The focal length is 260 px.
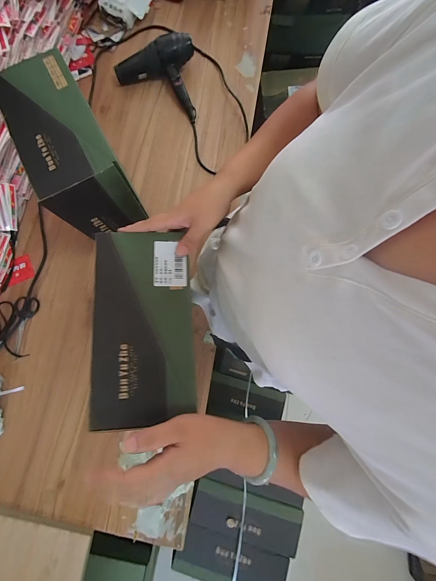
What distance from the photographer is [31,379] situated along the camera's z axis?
616 millimetres

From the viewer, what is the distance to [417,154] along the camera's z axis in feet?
0.553

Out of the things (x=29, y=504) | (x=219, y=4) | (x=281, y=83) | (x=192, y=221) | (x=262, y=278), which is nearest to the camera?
(x=262, y=278)

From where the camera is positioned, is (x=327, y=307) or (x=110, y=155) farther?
(x=110, y=155)

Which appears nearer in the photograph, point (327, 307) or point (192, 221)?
point (327, 307)

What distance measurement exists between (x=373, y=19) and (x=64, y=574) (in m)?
0.999

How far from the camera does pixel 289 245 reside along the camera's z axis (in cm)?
23.1

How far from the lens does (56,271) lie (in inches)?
25.12

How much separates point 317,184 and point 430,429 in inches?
7.12

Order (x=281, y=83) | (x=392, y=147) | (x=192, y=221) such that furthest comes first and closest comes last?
(x=281, y=83), (x=192, y=221), (x=392, y=147)

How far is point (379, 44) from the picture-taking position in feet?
0.696

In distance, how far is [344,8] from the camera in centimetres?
103.1

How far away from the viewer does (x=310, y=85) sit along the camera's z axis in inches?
14.05

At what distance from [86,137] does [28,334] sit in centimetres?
52.4

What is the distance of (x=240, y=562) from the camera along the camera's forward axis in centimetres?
82.2

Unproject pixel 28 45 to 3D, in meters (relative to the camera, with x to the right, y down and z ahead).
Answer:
(-0.480, -0.623, 0.558)

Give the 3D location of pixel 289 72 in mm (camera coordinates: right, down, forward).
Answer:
(327, -1035, 1163)

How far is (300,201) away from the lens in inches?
8.86

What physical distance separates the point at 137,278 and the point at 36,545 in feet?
2.155

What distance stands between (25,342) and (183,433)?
57.6 cm

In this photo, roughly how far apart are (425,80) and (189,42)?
2.697ft

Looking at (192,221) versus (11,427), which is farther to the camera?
(11,427)

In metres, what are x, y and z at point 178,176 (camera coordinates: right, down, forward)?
(-0.120, -0.335, 0.704)
